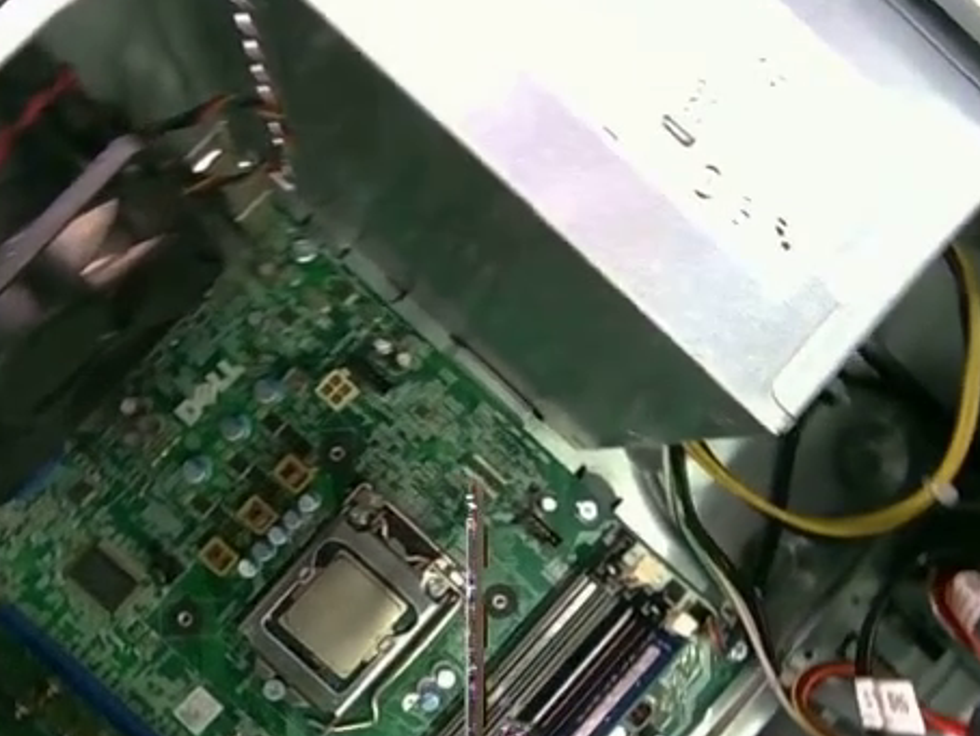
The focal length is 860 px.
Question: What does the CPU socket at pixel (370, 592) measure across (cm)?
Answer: I'd put it at 6.6 centimeters.

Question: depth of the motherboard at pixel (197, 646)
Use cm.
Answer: The depth is 28.7 centimeters.

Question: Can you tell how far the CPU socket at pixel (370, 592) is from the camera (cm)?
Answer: The camera is 28.6 centimeters from the CPU socket at pixel (370, 592).

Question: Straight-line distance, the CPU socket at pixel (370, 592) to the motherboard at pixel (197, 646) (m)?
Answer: I get 0.061 meters.

